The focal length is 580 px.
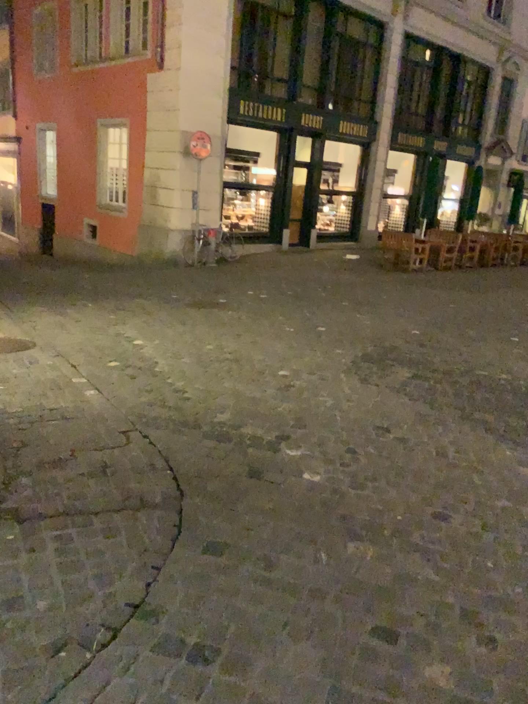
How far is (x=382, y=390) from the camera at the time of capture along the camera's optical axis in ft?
14.3

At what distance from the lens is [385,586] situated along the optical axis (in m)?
2.08

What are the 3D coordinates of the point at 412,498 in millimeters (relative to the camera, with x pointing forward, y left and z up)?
(2746, -703, -721)

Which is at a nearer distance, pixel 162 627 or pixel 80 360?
pixel 162 627

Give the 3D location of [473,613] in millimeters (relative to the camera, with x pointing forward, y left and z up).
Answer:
(1977, -711, -910)

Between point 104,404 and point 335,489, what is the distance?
1679 mm

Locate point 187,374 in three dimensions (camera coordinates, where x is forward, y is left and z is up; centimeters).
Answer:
(451, 59, -23)

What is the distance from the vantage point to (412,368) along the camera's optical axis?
497 centimetres

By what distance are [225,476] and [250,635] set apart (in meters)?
1.10

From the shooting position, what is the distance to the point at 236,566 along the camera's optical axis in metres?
2.14

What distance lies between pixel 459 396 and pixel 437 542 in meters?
2.12

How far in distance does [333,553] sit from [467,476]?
109cm

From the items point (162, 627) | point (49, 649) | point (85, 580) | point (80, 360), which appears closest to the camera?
point (49, 649)

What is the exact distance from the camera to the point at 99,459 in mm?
2896

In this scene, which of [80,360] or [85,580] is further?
[80,360]

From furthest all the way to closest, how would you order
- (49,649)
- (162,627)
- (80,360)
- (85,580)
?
1. (80,360)
2. (85,580)
3. (162,627)
4. (49,649)

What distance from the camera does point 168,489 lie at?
8.75ft

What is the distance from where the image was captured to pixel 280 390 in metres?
4.25

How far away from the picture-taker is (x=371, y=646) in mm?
1788

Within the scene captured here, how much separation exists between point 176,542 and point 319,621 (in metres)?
0.66

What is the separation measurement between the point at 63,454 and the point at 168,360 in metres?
1.98

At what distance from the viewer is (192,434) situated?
334cm
